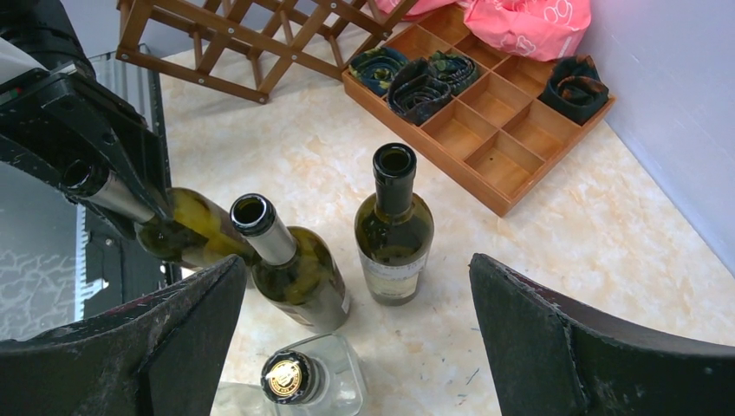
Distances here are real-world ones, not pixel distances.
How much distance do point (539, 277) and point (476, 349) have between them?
0.431 feet

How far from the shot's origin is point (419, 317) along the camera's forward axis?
488 millimetres

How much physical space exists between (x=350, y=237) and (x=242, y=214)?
30.6 cm

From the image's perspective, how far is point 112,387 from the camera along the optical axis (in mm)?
70

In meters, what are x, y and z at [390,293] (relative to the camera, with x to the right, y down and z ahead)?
(0.026, 0.095, 0.429)

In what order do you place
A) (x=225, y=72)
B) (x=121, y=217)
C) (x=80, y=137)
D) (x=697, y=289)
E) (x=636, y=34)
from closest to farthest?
(x=80, y=137) < (x=121, y=217) < (x=697, y=289) < (x=636, y=34) < (x=225, y=72)

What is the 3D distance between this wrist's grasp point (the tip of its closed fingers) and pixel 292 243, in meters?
0.156

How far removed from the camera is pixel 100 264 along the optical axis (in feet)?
1.780

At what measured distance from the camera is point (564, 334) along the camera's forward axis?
0.262ft

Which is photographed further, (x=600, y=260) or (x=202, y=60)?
(x=202, y=60)

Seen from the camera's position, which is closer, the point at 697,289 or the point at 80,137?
the point at 80,137

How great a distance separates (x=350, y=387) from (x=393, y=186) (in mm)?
155

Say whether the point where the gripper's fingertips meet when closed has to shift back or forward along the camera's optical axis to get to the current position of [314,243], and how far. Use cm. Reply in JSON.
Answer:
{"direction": "forward", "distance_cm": 18.2}

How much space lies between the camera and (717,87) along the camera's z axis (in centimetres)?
45.2

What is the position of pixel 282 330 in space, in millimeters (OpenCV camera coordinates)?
(-113, 158, 492)

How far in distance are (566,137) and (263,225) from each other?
1.679 ft

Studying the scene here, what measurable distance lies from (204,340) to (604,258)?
54.3 cm

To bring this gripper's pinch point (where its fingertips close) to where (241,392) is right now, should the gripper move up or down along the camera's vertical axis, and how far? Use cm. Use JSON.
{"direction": "down", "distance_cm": 17.3}

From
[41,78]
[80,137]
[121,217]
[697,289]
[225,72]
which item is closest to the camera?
[41,78]

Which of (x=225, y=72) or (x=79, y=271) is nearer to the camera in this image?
(x=79, y=271)

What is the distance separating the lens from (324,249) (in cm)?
34.4

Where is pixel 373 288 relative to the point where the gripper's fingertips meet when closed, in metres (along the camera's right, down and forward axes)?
(0.010, 0.072, 0.300)

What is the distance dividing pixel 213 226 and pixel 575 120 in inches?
20.41

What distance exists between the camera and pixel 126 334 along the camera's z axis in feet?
0.244

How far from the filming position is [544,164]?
1.711 ft

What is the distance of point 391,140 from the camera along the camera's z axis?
0.616 meters

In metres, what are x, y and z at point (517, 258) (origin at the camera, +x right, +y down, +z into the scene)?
(0.205, 0.066, 0.514)
